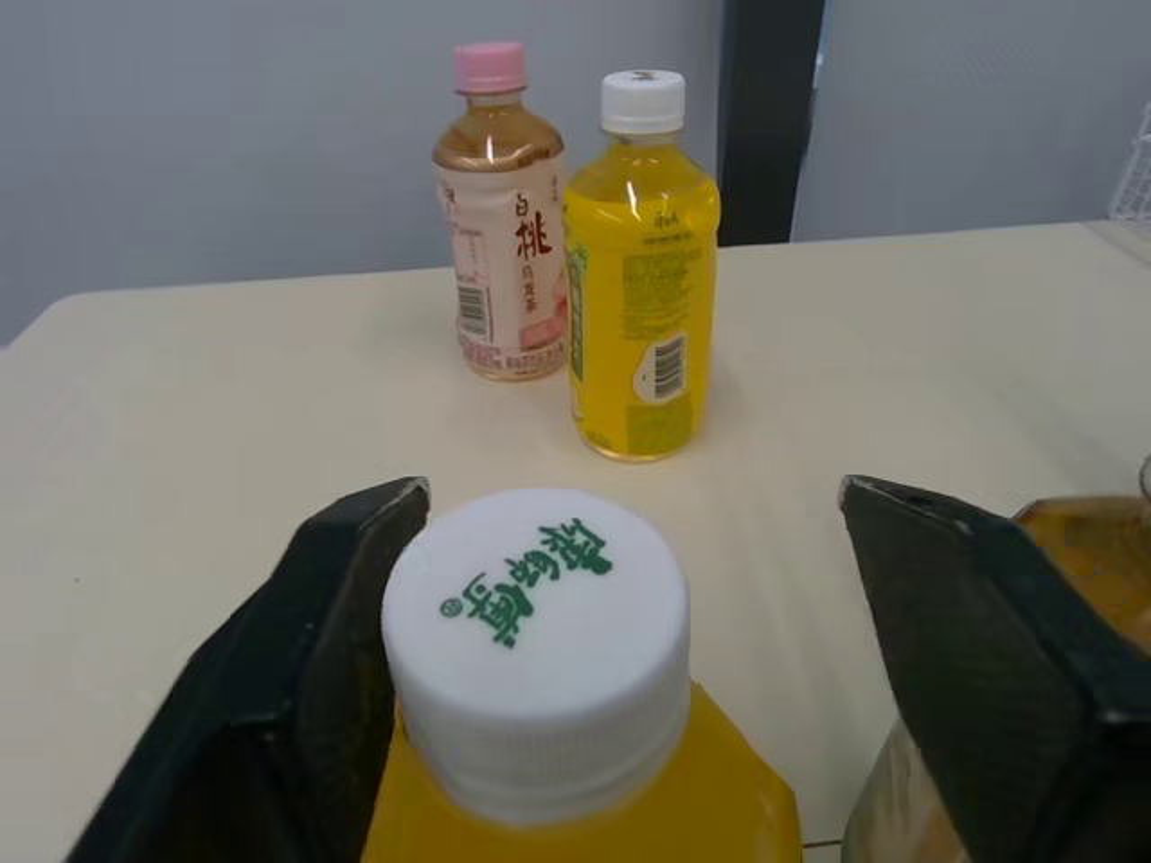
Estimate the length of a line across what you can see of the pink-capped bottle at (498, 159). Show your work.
True size: about 15.1 cm
Endpoints: (495, 43), (504, 377)
Apparent size = sqrt((504 - 495)^2 + (377 - 43)^2) = 334 px
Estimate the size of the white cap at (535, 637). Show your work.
True size: about 3.2 cm
Endpoints: (532, 489), (539, 824)
Apparent size = sqrt((539 - 532)^2 + (824 - 489)^2) = 335 px
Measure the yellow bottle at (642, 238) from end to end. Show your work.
True size: about 15.0 cm
Endpoints: (642, 71), (642, 459)
Apparent size = 459 - 71 = 388 px
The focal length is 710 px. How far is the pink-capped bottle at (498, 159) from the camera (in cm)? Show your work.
Depth = focal length * true size / apparent size = 710 * 15.1 / 334 = 32.1 cm
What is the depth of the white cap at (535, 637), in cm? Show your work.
Depth = focal length * true size / apparent size = 710 * 3.2 / 335 = 6.8 cm
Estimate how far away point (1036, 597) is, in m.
0.064
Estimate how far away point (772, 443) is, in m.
0.321
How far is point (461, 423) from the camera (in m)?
0.341
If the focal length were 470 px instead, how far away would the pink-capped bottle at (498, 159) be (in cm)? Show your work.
Depth = focal length * true size / apparent size = 470 * 15.1 / 334 = 21.2 cm
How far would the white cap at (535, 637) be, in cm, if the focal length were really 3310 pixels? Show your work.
Depth = focal length * true size / apparent size = 3310 * 3.2 / 335 = 31.6 cm
